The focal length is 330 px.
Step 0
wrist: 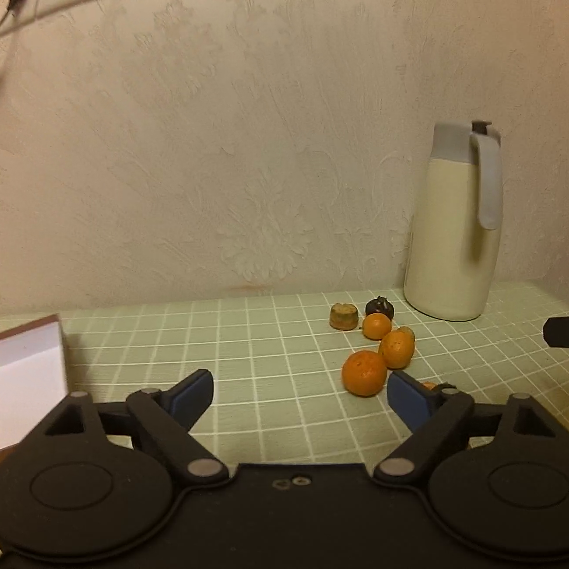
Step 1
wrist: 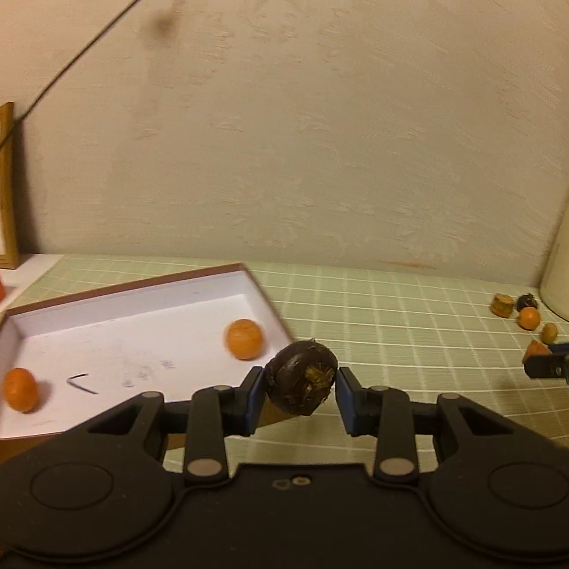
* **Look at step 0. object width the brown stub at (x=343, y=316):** 3.6 cm
